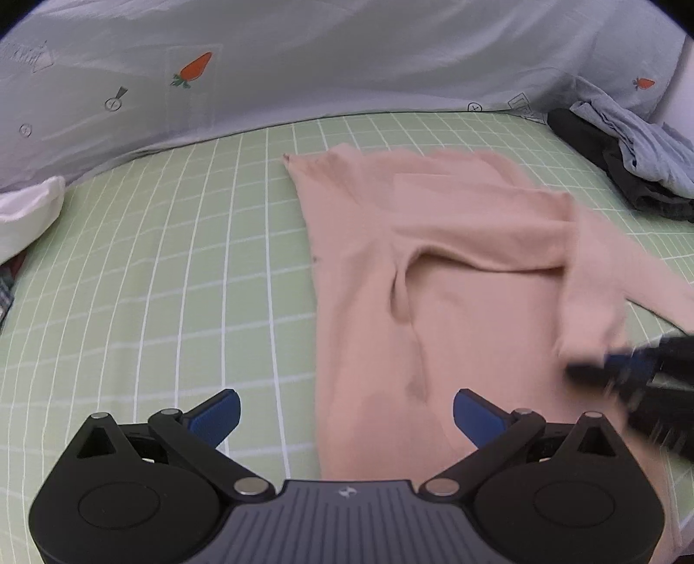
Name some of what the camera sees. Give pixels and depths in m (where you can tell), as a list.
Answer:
- crumpled white garment (31, 213)
- green checked bedsheet (152, 282): 0.259 m
- pale grey carrot-print cover (303, 57): 0.343 m

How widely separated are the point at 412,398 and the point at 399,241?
0.12 m

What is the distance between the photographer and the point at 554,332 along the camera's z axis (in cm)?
21.8

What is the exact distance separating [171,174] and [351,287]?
326 millimetres

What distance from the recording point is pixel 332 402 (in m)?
0.19

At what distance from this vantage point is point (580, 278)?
21.1 cm

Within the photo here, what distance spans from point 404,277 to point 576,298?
14.4cm

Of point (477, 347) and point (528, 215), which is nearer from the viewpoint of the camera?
point (477, 347)

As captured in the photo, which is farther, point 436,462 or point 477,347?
point 477,347

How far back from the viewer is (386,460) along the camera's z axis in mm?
175

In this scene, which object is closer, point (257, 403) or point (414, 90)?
point (257, 403)

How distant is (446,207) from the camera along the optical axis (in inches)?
11.24

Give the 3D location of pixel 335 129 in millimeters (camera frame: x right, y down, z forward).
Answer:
(-15, -261, 396)

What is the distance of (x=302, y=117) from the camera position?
412 millimetres

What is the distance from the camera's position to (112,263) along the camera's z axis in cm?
27.7

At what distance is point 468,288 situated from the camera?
237mm

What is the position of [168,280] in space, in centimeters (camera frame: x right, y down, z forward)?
(-16.1, -3.2, 26.0)

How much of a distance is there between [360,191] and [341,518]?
0.908 feet
